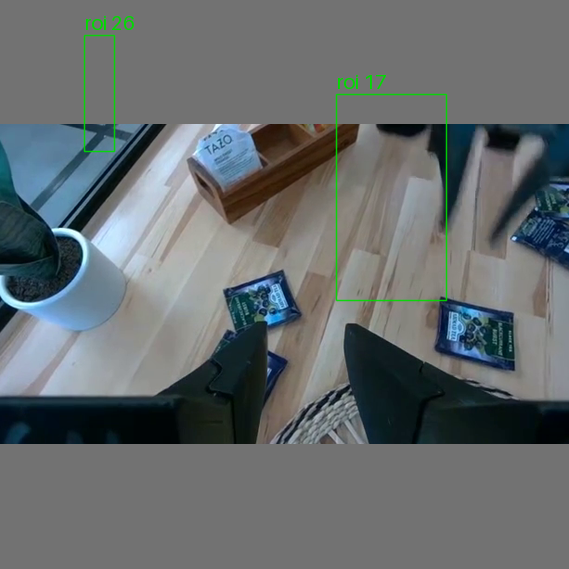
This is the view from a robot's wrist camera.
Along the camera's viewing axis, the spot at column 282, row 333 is 33.7 cm out.
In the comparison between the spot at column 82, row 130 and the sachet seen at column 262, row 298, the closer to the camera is the sachet seen at column 262, row 298.
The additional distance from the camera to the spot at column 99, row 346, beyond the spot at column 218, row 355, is 26.6 cm.
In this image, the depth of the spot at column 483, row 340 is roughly 31.3 cm.
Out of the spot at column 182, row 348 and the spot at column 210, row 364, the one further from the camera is the spot at column 182, row 348.
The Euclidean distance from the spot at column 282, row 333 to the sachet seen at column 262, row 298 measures 4.7 cm.
